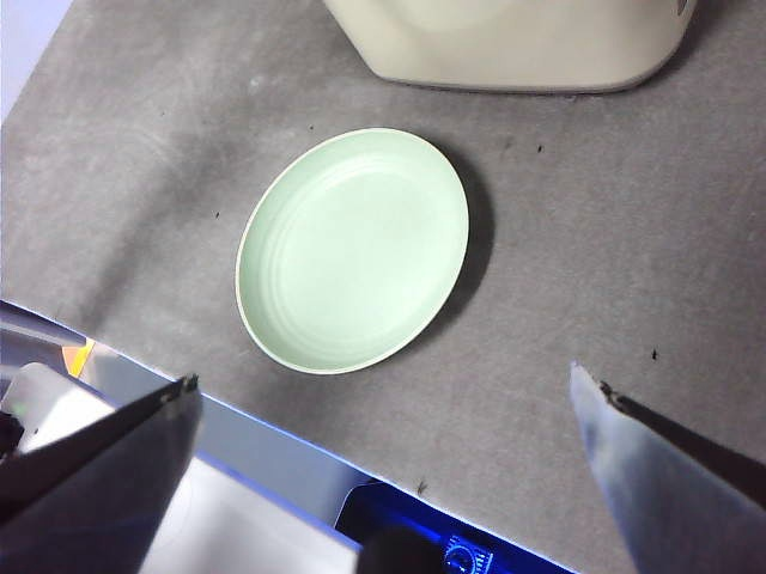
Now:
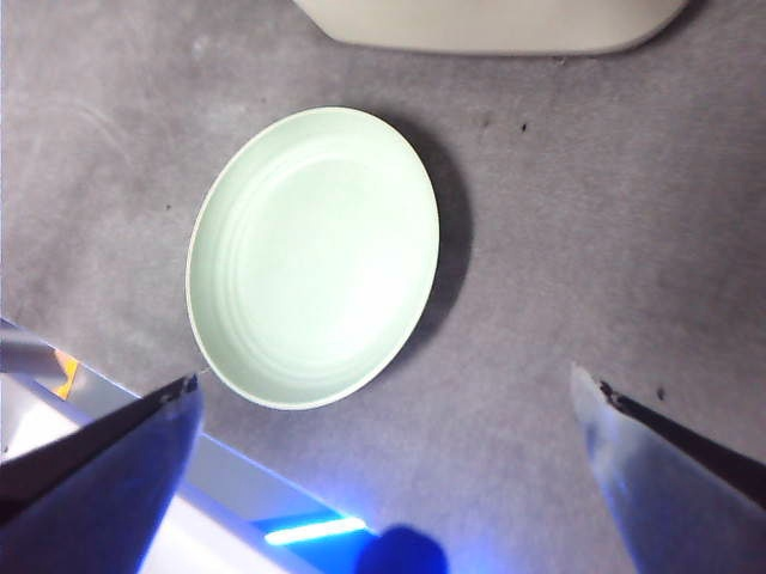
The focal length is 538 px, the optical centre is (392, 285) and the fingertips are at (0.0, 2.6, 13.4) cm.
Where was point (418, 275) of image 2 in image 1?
[446, 265]
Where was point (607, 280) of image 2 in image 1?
[609, 266]
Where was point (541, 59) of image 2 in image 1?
[555, 96]
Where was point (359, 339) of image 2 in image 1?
[391, 318]
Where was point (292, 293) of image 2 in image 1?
[330, 282]
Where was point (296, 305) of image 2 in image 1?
[333, 292]
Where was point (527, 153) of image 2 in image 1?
[542, 168]
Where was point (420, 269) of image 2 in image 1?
[448, 260]
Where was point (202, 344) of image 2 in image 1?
[248, 325]
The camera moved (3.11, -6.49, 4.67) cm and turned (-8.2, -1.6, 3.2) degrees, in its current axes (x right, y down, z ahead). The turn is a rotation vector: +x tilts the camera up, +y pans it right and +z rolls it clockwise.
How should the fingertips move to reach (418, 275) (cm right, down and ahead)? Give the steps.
Same point in image 1: (446, 265)
Lens distortion: small
Corrected for the turn = (446, 265) rotated by (8.2, 1.6, -3.2) degrees = (459, 183)
Shift in y = 183 - 275 = -92 px
Pixels from centre = 183 - 285 = -102 px
Depth = (focal length * move down - pixels from centre * move ahead) / shift = (538 * (-6.49) - (-102) * 4.67) / (-92) = (-3491.62 - (-476.34)) / (-92) = -3015.28 / (-92) = 32.8 cm
Right of the camera = (x - centre x) * depth / focal length = (418 - 392) * 32.8 / 538 = 1.6 cm
Down from the camera = (y - centre y) * depth / focal length = (275 - 285) * 32.8 / 538 = -0.6 cm
Offset = (right, down, depth) - fingertips = (1.6, -0.6, 32.8) - (0.0, 2.6, 13.4) = (1.6, -3.2, 19.4) cm
If I closed now, would that point be between the fingertips? no
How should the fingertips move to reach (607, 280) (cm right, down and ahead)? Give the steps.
Same point in image 1: (609, 266)
Lens distortion: small
Corrected for the turn = (609, 266) rotated by (8.2, 1.6, -3.2) degrees = (627, 174)
Shift in y = 174 - 280 = -106 px
Pixels from centre = 174 - 285 = -111 px
Depth = (focal length * move down - pixels from centre * move ahead) / shift = (538 * (-6.49) - (-111) * 4.67) / (-106) = (-3491.62 - (-518.37)) / (-106) = -2973.25 / (-106) = 28.0 cm
Right of the camera = (x - centre x) * depth / focal length = (607 - 392) * 28.0 / 538 = 11.2 cm
Down from the camera = (y - centre y) * depth / focal length = (280 - 285) * 28.0 / 538 = -0.3 cm
Offset = (right, down, depth) - fingertips = (11.2, -0.3, 28.0) - (0.0, 2.6, 13.4) = (11.2, -2.9, 14.6) cm
If I closed now, would that point be between the fingertips? no
